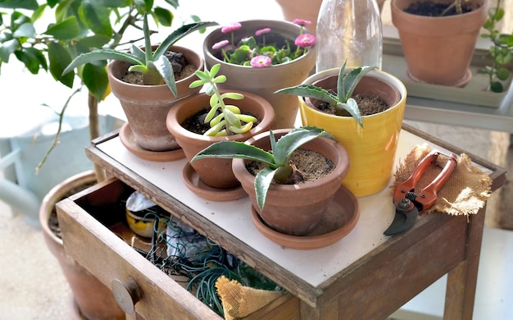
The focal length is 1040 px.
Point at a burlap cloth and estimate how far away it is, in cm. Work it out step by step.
Position in the image: (455, 189)
Edges: (401, 163), (486, 199)
Size in pixels = √((486 - 401)² + (199 - 163)²) = 92 px
Actual size ≈ 13.0 cm
Distance = focal length · actual size / size in pixels = 1040 · 13.0 / 92 = 147.0 cm
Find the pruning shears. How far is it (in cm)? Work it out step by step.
Position in the image: (421, 197)
Edges: (388, 235), (451, 153)
Size in pixels = √((451 - 388)² + (235 - 153)²) = 103 px
Actual size ≈ 14.3 cm
Distance = focal length · actual size / size in pixels = 1040 · 14.3 / 103 = 144.4 cm
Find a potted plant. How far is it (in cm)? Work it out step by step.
Position in the image: (286, 175)
Edges: (199, 152), (338, 188)
Size in pixels = √((338 - 199)² + (188 - 152)²) = 144 px
Actual size ≈ 18.7 cm
Distance = focal length · actual size / size in pixels = 1040 · 18.7 / 144 = 135.1 cm
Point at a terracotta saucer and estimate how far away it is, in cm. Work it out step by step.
Position in the image: (324, 229)
Edges: (267, 237), (359, 212)
Size in pixels = √((359 - 267)² + (237 - 212)²) = 95 px
Actual size ≈ 13.0 cm
Distance = focal length · actual size / size in pixels = 1040 · 13.0 / 95 = 142.3 cm
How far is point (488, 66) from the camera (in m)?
1.915
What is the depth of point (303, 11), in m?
1.873
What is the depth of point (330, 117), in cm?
139.0
